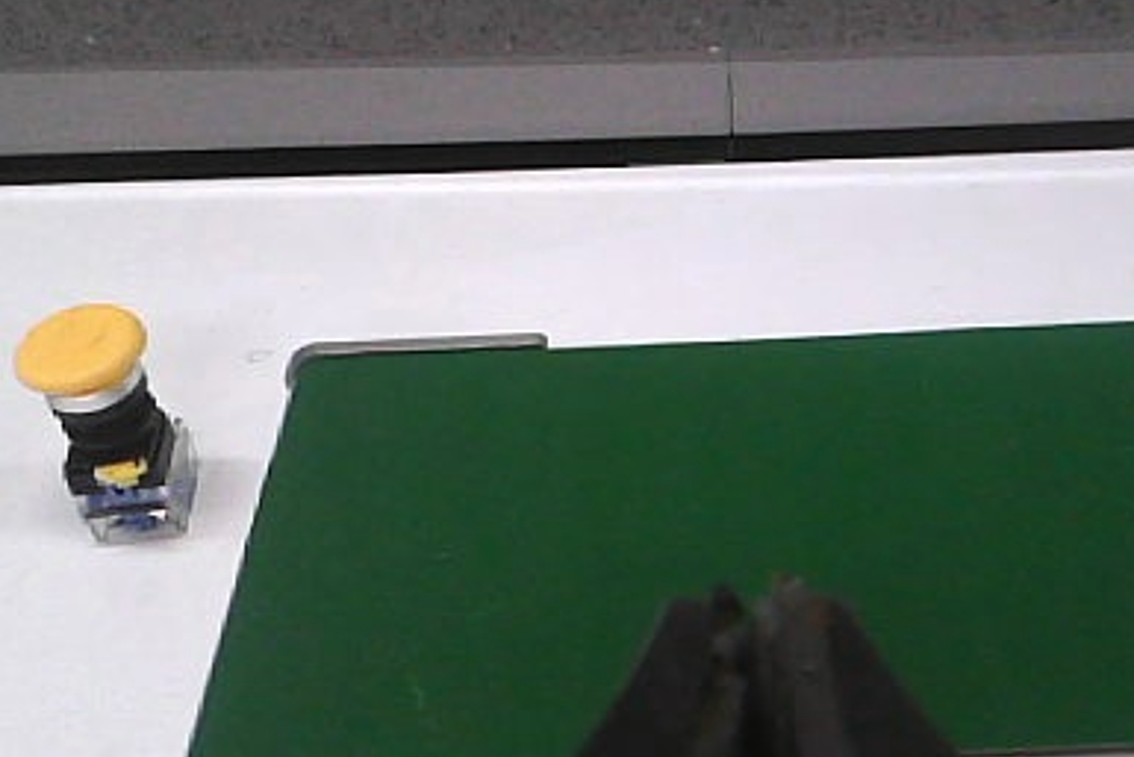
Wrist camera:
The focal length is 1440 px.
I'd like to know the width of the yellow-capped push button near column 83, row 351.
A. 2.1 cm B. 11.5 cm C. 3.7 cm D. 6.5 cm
C. 3.7 cm
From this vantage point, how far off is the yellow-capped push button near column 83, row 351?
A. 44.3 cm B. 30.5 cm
A. 44.3 cm
